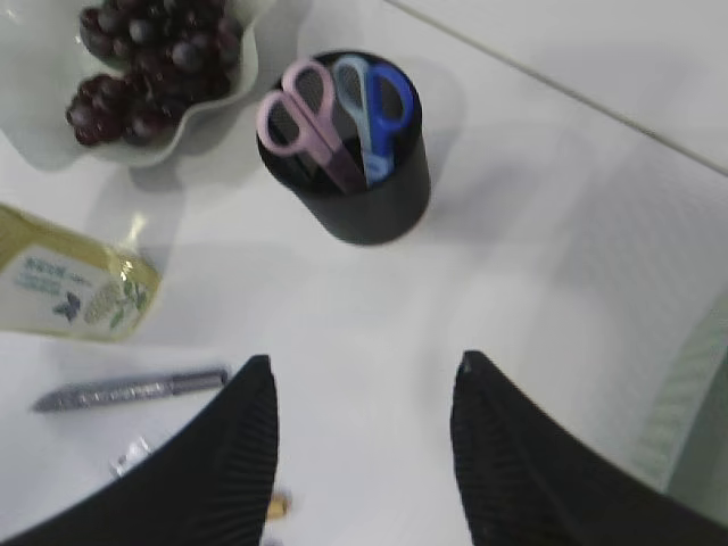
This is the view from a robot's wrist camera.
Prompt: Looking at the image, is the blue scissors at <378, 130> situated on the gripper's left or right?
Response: Right.

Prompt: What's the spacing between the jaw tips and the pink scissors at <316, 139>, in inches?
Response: 7 inches.

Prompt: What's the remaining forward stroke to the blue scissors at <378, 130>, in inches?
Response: 7 inches.

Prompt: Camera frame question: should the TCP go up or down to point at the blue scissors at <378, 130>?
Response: Up.

